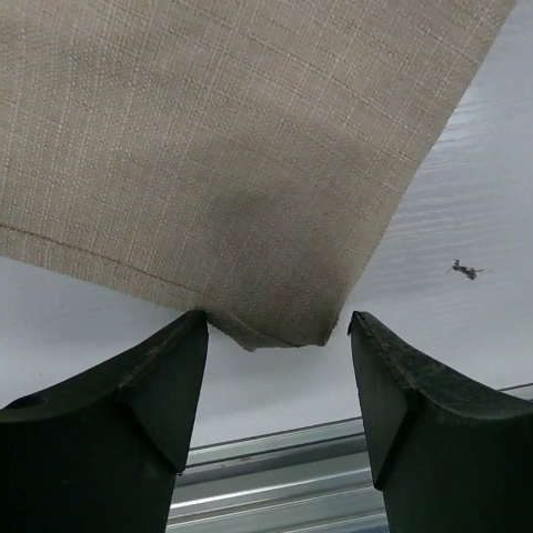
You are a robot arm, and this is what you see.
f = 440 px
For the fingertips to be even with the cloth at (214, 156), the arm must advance 0.024 m.
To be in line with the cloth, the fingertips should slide 0.017 m to the left.
